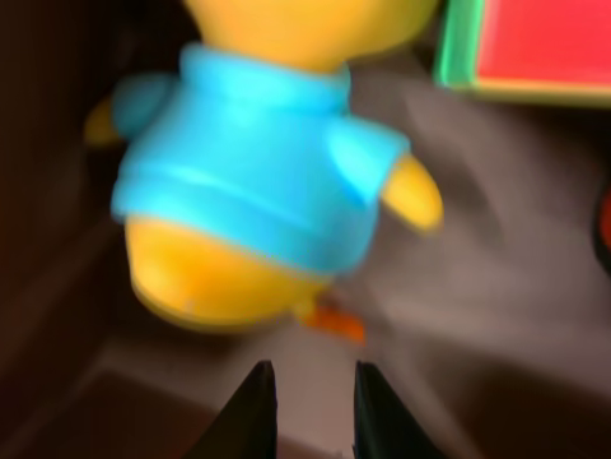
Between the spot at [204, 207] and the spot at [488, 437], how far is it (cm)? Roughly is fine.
12 cm

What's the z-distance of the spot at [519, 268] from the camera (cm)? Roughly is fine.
11 cm

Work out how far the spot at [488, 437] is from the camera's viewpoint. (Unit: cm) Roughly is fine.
13 cm

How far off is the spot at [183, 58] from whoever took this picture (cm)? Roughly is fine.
7 cm

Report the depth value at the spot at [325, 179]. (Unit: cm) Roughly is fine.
7 cm

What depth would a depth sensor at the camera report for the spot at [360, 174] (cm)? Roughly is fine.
7 cm

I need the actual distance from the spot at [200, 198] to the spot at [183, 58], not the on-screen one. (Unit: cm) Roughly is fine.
3 cm

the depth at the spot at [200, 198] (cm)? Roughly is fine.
7 cm

